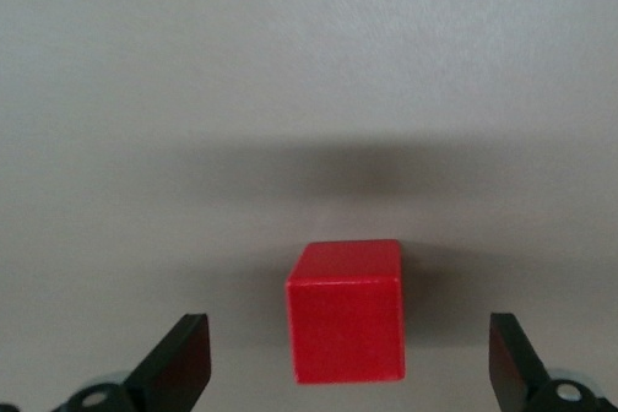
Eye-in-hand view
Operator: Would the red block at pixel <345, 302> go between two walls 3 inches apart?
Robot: Yes
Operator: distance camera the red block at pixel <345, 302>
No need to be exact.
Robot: Maybe 20 centimetres.
